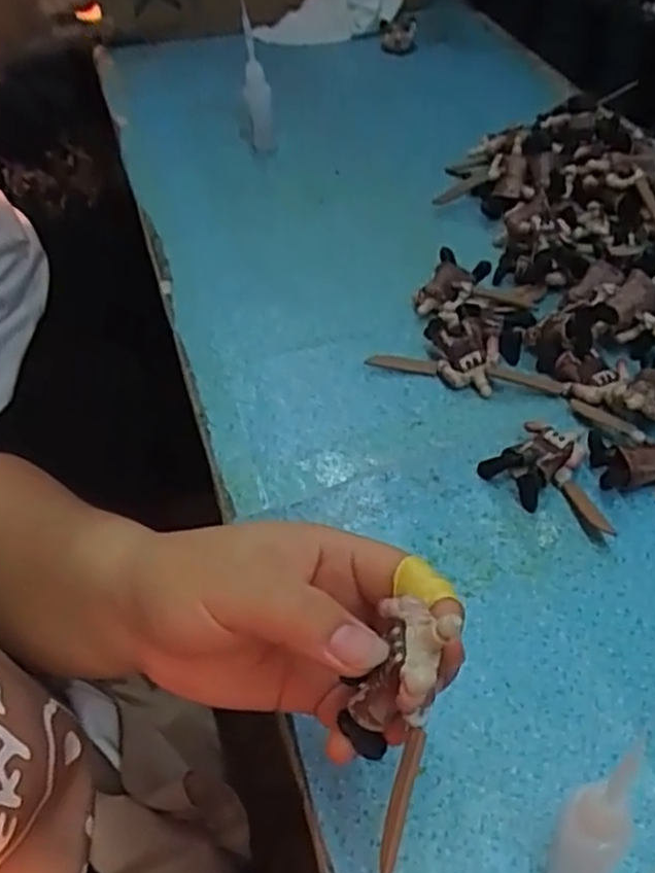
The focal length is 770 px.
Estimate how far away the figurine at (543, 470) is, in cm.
41.5
